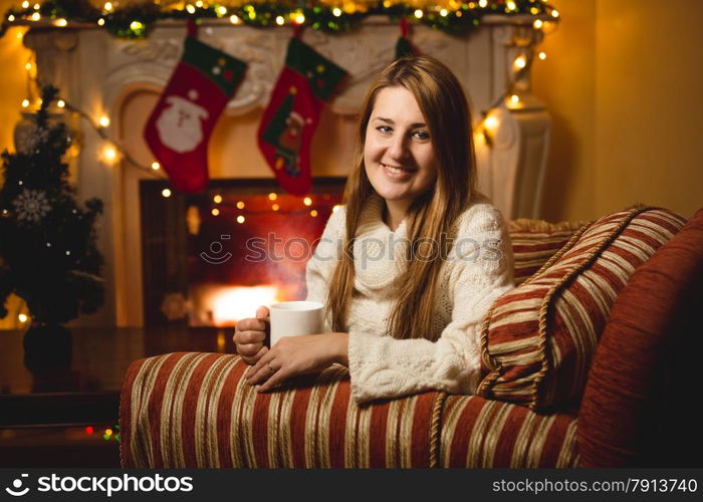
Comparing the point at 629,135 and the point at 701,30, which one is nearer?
the point at 701,30

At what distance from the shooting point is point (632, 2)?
2824 mm

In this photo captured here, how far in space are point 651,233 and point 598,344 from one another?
1.19 feet

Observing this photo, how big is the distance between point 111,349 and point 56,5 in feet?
5.07

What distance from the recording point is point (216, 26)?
2889 millimetres

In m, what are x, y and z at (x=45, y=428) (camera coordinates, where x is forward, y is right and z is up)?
(1.75, -0.83, -0.48)

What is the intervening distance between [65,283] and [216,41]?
1397 millimetres

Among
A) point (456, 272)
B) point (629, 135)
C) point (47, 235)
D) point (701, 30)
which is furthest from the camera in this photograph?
point (629, 135)

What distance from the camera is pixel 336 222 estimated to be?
164cm

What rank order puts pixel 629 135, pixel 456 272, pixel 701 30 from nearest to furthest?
pixel 456 272
pixel 701 30
pixel 629 135

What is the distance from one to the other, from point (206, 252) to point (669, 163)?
2.15 meters

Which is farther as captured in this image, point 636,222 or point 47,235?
point 47,235

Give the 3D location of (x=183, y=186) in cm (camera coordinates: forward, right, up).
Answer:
(292, -76, 29)

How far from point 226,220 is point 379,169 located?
6.35 feet

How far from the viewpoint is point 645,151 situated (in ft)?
9.17

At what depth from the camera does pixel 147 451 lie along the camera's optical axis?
1.11 meters

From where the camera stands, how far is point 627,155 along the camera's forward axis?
295 centimetres

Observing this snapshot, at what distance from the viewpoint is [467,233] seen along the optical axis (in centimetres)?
131

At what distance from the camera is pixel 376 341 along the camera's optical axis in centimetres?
110

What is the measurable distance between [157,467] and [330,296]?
572 millimetres

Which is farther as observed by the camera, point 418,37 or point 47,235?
point 418,37

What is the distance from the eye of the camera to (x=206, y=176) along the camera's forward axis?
2.94m

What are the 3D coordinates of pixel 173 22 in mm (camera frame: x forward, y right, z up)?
(2857, -789, 1011)
